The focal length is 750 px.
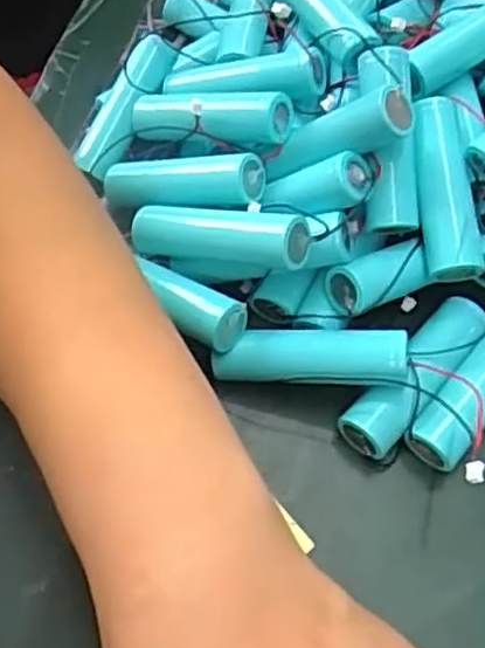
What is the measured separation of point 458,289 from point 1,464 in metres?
0.17

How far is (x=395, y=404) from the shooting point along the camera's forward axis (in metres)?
0.26

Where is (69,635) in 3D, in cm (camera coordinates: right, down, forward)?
(-5.4, 9.5, 23.4)

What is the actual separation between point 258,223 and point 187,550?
0.377 feet

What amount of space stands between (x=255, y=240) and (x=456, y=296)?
81 millimetres

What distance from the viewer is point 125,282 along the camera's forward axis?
21.6cm

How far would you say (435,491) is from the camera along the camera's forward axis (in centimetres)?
26.7

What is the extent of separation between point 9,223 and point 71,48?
0.538ft

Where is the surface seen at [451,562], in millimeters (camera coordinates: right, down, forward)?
(66, 76, 257)

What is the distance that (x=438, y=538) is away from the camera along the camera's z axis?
261 millimetres

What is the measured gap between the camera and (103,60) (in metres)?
0.34

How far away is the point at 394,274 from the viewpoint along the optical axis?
26.5 centimetres

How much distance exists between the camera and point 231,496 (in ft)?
0.59

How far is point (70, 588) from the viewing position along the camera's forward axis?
24.0 cm

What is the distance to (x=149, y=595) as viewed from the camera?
6.55 inches

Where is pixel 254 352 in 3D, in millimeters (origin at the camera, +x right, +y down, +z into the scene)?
(3, 9, 259)

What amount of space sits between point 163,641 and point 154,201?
0.16m
